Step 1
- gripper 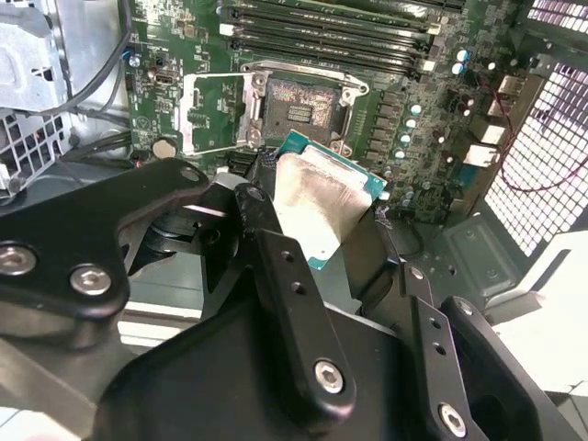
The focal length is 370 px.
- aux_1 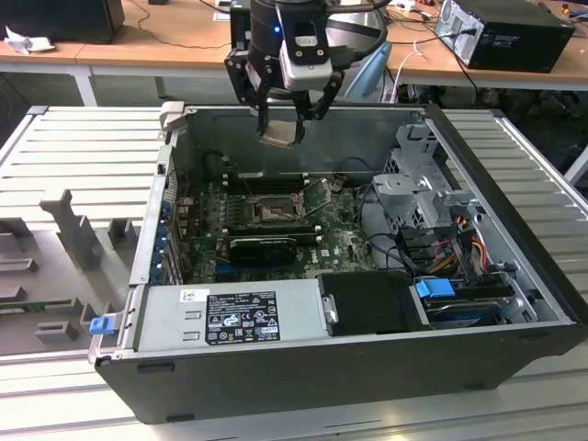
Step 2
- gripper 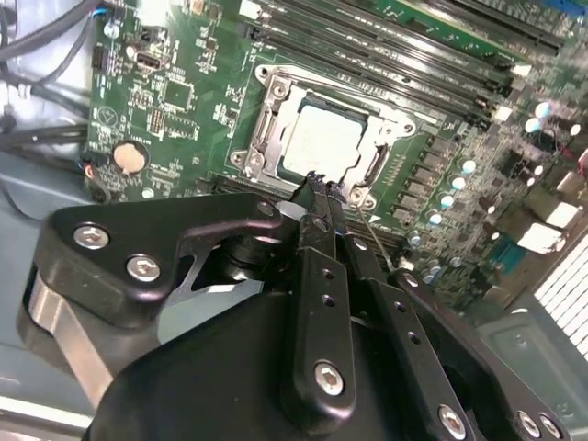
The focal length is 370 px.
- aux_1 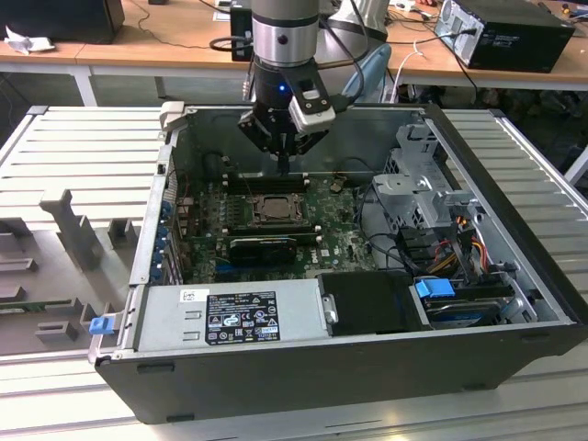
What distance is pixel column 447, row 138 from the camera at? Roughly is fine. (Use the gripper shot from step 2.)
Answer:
It's roughly 227 mm from the lens.
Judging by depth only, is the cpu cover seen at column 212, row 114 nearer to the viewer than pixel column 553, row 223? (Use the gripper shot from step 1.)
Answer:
no
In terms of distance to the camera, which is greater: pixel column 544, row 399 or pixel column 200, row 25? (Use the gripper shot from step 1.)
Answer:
Looks like pixel column 200, row 25.
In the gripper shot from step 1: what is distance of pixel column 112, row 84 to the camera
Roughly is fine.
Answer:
The depth is 307 mm.
